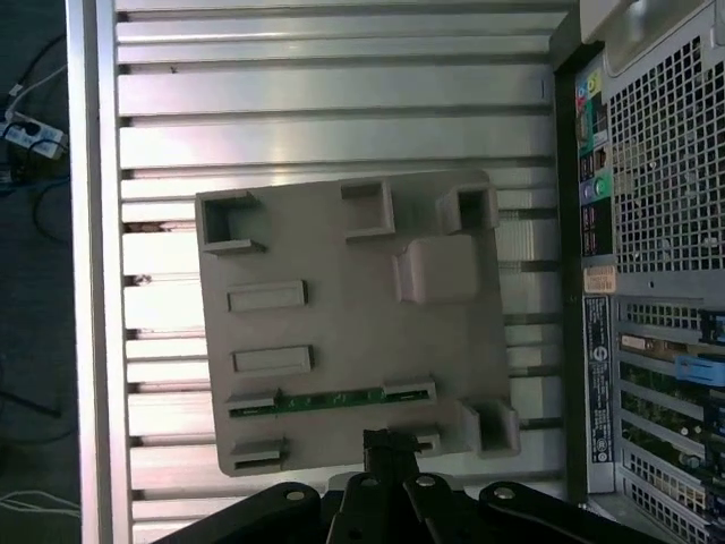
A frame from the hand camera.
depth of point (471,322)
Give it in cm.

Somewhere near 32.9 centimetres.

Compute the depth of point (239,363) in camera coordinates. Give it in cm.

Roughly 31.6 centimetres.

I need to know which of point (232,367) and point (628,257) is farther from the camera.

Point (232,367) lies farther out.

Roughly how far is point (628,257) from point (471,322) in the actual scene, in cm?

Approximately 11.0 centimetres.

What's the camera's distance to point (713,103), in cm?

Approximately 20.0 centimetres.

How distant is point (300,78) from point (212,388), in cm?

roughly 23.7 centimetres

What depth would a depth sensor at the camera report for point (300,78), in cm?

Maybe 33.4 centimetres.

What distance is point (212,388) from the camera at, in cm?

Looks like 32.5 centimetres.

